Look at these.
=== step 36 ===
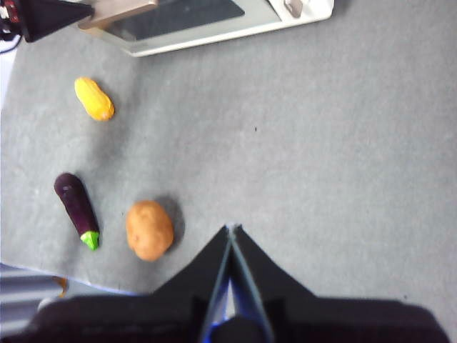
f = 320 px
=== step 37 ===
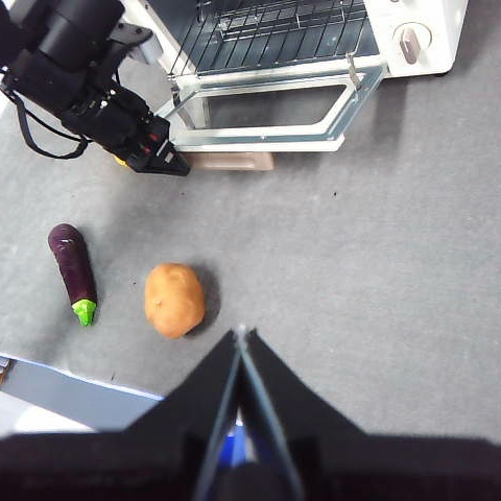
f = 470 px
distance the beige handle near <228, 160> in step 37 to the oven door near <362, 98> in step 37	7 inches
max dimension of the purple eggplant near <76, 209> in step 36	6 inches
